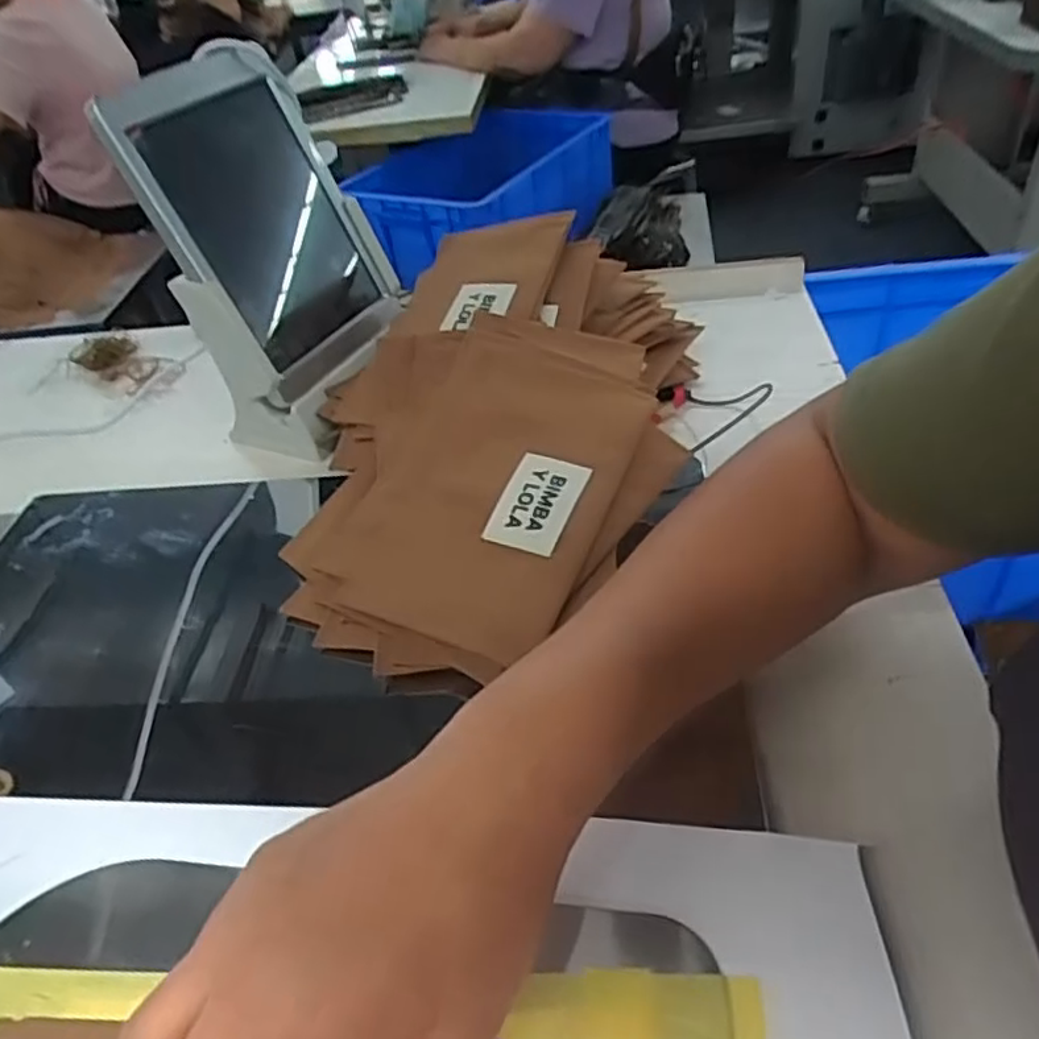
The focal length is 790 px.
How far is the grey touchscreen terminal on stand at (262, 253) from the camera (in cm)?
55.9
